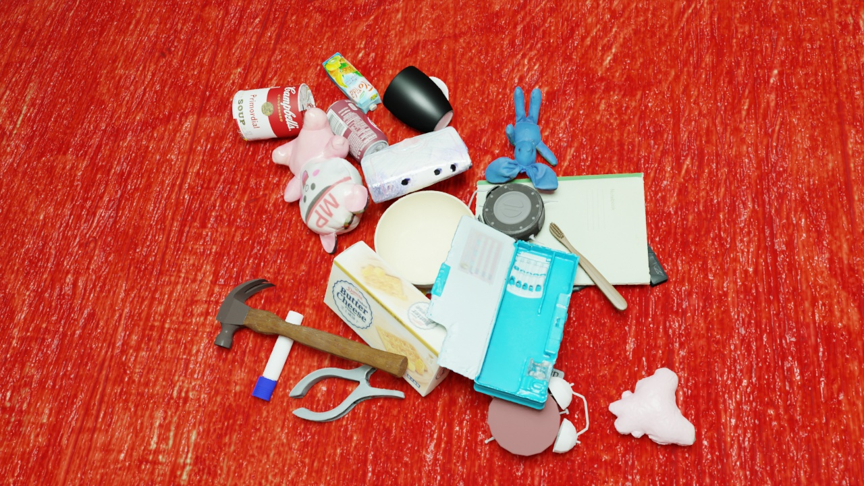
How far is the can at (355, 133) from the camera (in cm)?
103.0
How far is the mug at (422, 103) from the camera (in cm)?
103.0
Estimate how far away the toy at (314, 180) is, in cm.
98.6
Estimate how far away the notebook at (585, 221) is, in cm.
92.3
